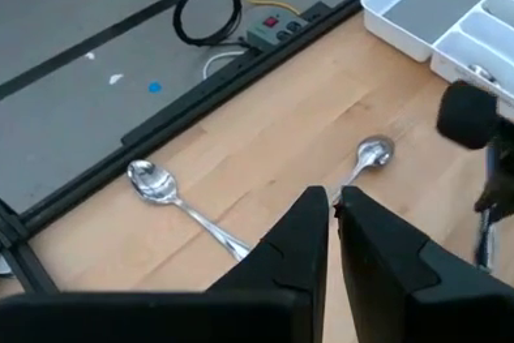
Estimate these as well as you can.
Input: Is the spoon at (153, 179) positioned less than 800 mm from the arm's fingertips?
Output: Yep.
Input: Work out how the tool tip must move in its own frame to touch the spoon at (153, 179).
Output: 165 mm left, 146 mm down, 321 mm forward.
